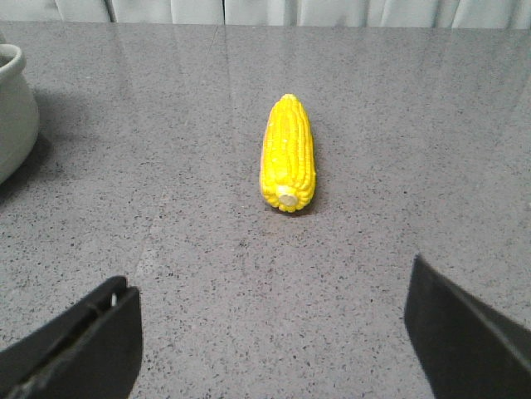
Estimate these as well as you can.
> will need to grip the corn, how wide is it
0.048m
